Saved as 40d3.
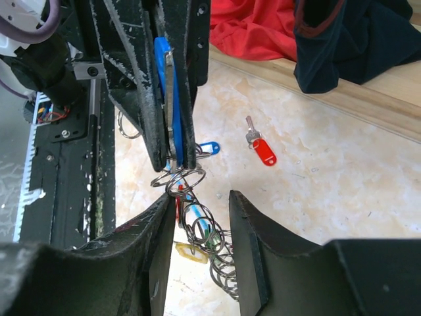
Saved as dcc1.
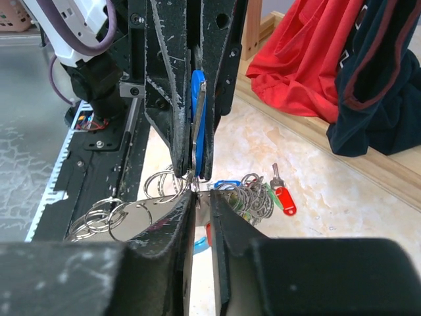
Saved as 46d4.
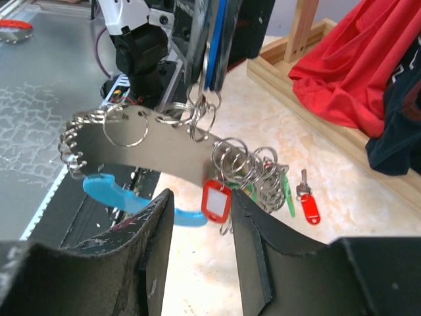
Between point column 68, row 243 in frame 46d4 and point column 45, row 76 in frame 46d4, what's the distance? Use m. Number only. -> 0.40
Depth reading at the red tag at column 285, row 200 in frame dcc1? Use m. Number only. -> 0.41
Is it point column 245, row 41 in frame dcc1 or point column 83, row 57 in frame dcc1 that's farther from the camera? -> point column 245, row 41 in frame dcc1
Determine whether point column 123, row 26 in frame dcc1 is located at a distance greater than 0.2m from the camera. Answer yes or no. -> Yes
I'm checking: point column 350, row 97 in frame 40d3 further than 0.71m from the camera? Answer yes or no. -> No
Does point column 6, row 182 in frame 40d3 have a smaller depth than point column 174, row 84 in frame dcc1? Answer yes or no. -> No
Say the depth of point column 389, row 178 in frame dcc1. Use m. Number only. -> 0.39
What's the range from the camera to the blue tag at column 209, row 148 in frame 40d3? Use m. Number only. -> 0.42
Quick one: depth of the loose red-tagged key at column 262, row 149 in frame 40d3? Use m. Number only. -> 0.40
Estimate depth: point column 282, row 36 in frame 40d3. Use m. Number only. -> 0.39
